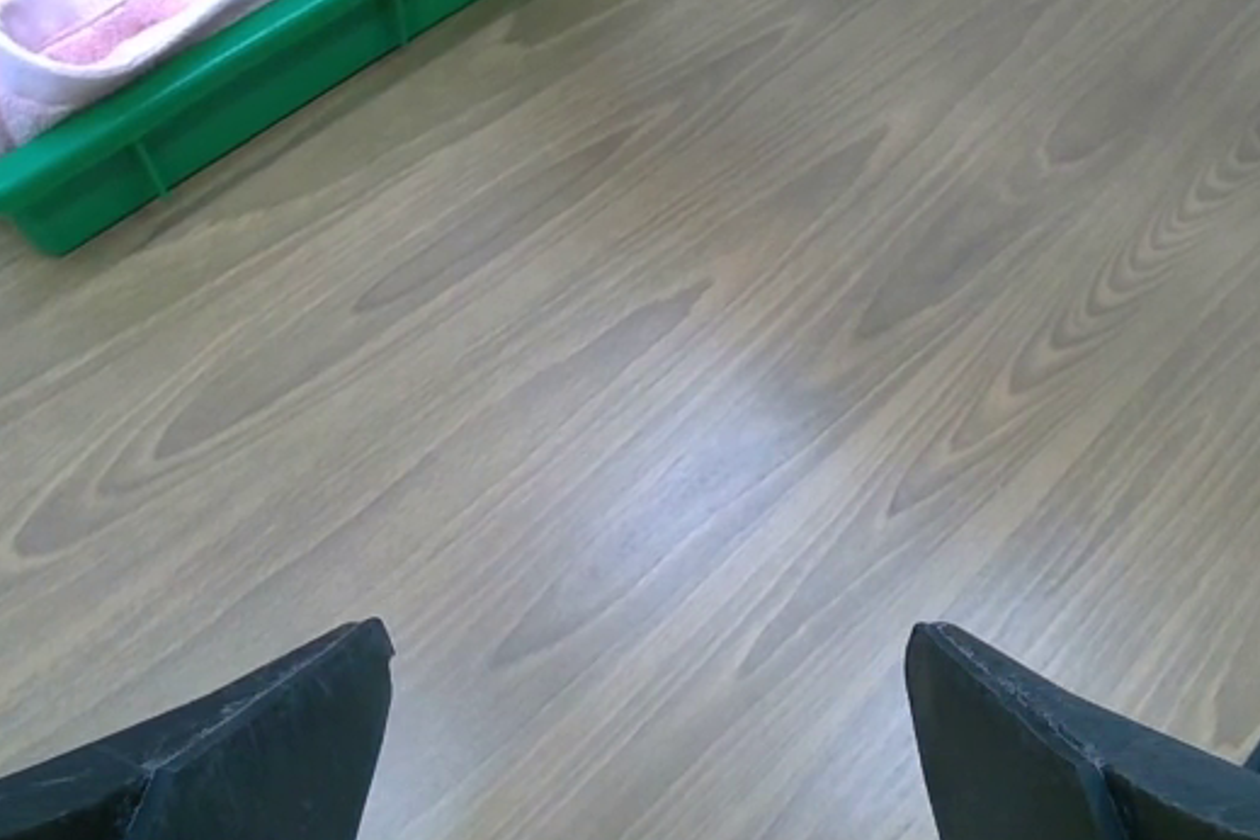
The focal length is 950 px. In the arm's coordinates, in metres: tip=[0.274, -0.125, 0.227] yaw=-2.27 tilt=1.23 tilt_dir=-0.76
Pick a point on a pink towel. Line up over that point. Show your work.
Pink towel: at (42, 25)
Where the gripper would land: (571, 770)
Offset right in the picture ≈ -0.190 m
Offset up in the picture ≈ 0.232 m
Picture right, in the arm's axes = (cos(yaw), sin(yaw)) = (cos(-2.27), sin(-2.27)) = (-0.644, -0.765)
Picture up, in the arm's axes = (-sin(yaw), cos(yaw)) = (0.765, -0.644)
Move = offset right × picture right + offset up × picture up = -0.190 × (-0.644, -0.765) + 0.232 × (0.765, -0.644) = (0.300, -0.004) m
Goal = tip + move = (0.274, -0.125) + (0.300, -0.004) = (0.574, -0.129) m
Length of the move = √(0.300² + (-0.004)²) = 0.300 m
Lined up before moving (within 0.02 m)? 0.300 ≥ 0.02, so no
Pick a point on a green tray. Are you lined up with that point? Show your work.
Green tray: at (103, 163)
Where the gripper would land: (571, 770)
Offset right in the picture ≈ -0.185 m
Offset up in the picture ≈ 0.214 m
Picture right, in the arm's axes = (cos(yaw), sin(yaw)) = (cos(-2.27), sin(-2.27)) = (-0.644, -0.765)
Picture up, in the arm's axes = (-sin(yaw), cos(yaw)) = (0.765, -0.644)
Move = offset right × picture right + offset up × picture up = -0.185 × (-0.644, -0.765) + 0.214 × (0.765, -0.644) = (0.283, 0.004) m
Goal = tip + move = (0.274, -0.125) + (0.283, 0.004) = (0.557, -0.121) m
Length of the move = √(0.283² + 0.004²) = 0.283 m
Lined up (within 0.02 m)? 0.283 ≥ 0.02, so no
